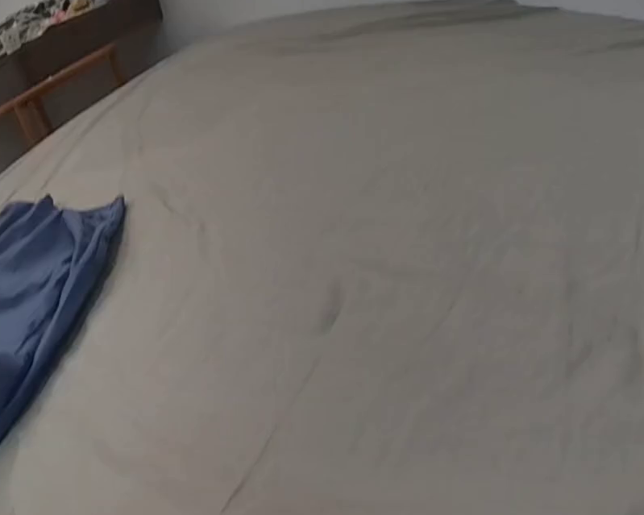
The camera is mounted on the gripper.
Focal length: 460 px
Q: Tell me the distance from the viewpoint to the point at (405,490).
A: roughly 195 millimetres
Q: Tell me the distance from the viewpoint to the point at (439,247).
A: roughly 327 millimetres
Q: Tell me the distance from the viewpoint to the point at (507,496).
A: roughly 177 millimetres
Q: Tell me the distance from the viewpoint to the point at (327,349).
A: roughly 277 millimetres
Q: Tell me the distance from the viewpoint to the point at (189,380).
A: roughly 287 millimetres
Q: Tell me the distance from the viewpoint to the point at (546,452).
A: roughly 188 millimetres
